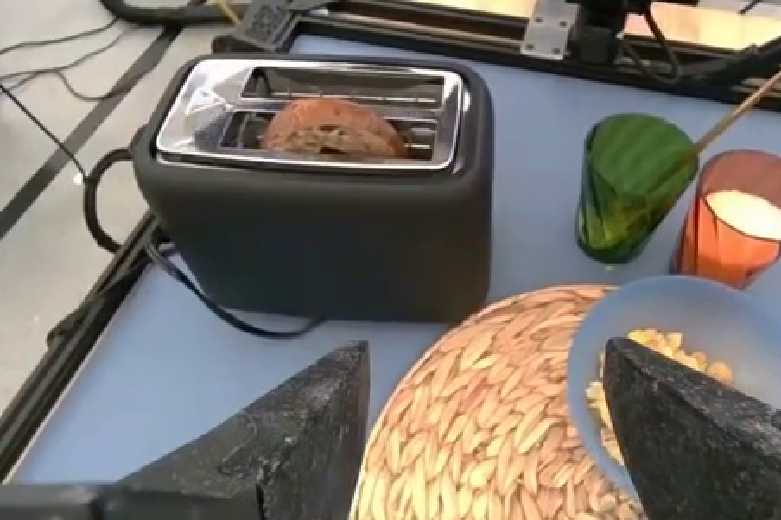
**Along its longest axis, how long is the brown bagel?**
78 millimetres

**How far should the jaws open to grab the brown bagel?**
33 millimetres

